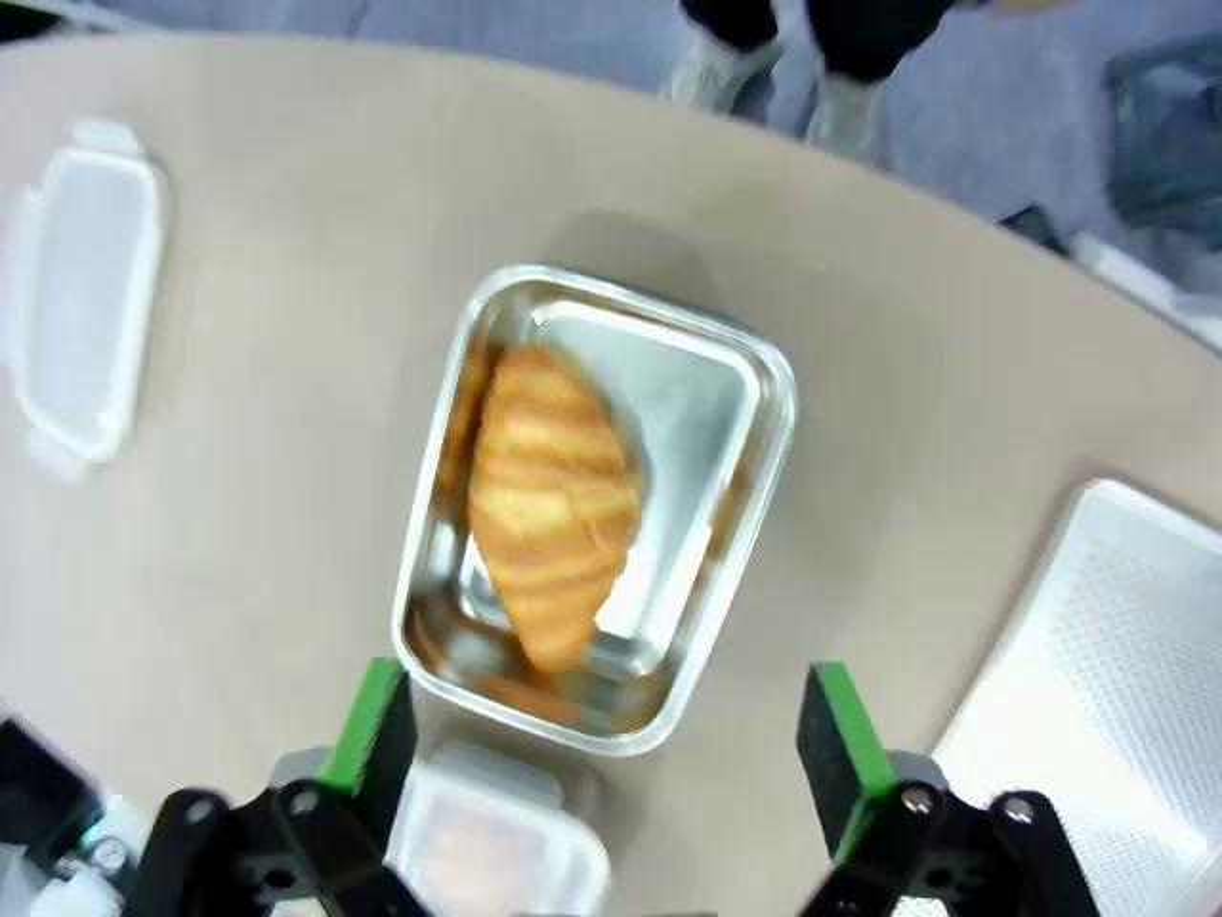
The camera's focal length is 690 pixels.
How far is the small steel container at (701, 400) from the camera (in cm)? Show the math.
Physical span ≈ 12.9 cm
Edges: (425, 458), (744, 565)
Apparent span = √((744 - 425)² + (565 - 458)²) = 336 px
Depth = focal length × physical span / apparent span = 690 × 12.9 / 336 = 26.5 cm
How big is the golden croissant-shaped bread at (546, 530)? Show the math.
Physical span ≈ 12.0 cm
Edges: (522, 645), (580, 374)
Apparent span = √((580 - 522)² + (645 - 374)²) = 277 px
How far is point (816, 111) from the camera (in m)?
0.93
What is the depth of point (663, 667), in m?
0.30
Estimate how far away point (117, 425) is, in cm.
34.1
